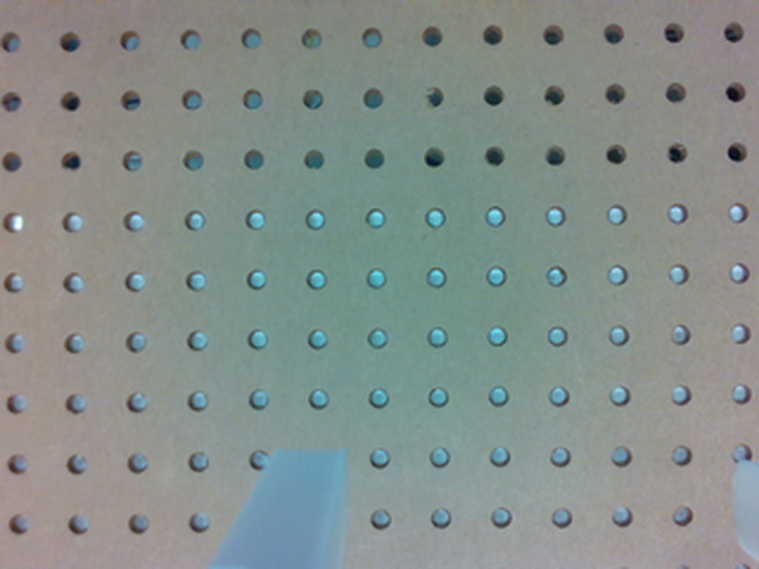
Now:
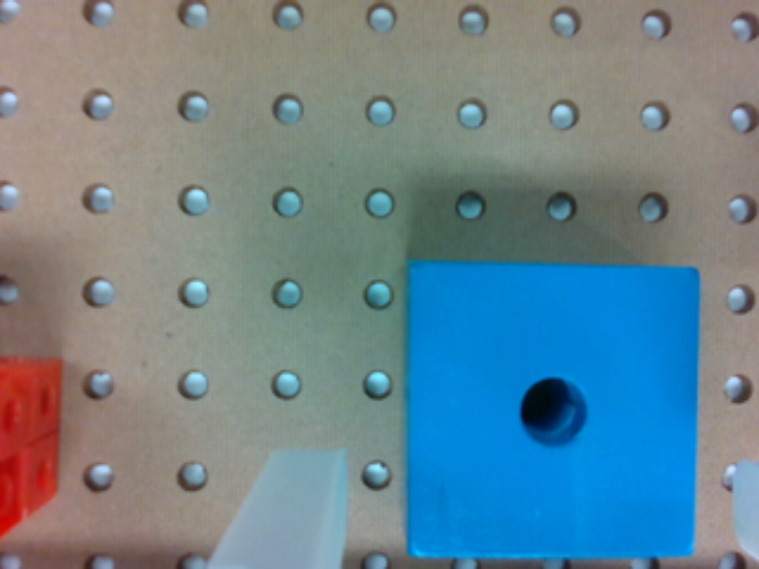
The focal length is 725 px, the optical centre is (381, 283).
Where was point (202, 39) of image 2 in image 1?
out of view
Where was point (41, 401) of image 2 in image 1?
out of view
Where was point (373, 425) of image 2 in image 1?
out of view
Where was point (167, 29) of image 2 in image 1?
out of view
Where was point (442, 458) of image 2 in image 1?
out of view
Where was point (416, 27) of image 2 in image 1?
out of view
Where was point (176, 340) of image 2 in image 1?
out of view
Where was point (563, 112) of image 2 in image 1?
out of view
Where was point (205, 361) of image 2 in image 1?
out of view
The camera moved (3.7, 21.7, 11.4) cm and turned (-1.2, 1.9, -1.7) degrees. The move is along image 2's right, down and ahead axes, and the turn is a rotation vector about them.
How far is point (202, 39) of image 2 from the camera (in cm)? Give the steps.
Match in image 1: out of view, so can't triangulate
Estimated depth: about 19.8 cm
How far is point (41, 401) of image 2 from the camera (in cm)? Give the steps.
Match in image 1: out of view, so can't triangulate
Estimated depth: about 18.6 cm
